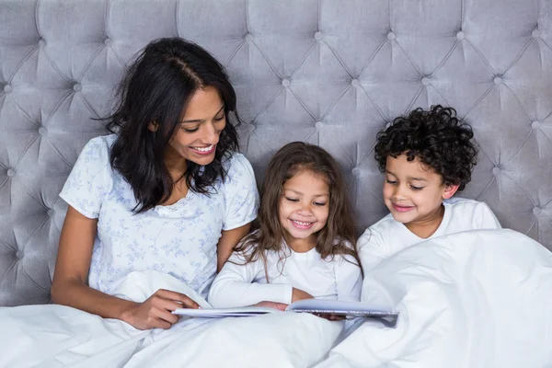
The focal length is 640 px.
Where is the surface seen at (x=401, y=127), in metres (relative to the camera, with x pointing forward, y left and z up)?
(1.74, -0.34, 0.15)

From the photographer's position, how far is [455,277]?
4.99 ft

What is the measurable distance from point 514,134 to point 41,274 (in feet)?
4.68

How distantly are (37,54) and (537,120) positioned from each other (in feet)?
4.80

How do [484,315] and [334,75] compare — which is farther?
[334,75]

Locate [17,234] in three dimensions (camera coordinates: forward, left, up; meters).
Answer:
(1.87, 0.76, -0.15)

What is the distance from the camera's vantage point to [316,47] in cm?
183

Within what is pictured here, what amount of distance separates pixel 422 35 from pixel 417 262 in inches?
26.2

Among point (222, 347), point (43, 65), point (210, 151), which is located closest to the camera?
point (222, 347)

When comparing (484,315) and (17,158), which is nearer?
(484,315)

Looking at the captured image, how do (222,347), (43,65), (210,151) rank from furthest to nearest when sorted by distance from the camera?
(43,65) → (210,151) → (222,347)

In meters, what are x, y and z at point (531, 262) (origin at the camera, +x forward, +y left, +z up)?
(1.55, -0.62, -0.19)

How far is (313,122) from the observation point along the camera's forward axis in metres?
1.85

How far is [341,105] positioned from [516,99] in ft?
1.61

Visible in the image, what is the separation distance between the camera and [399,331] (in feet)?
4.58

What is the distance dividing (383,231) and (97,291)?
31.1 inches

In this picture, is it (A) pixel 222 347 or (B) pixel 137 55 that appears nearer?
(A) pixel 222 347

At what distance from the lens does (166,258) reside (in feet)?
5.54

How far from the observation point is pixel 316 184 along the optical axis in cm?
174

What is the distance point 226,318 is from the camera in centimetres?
137

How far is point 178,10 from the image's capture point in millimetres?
1839

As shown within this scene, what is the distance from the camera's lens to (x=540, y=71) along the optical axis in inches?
70.4

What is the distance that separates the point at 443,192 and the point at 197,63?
2.48ft
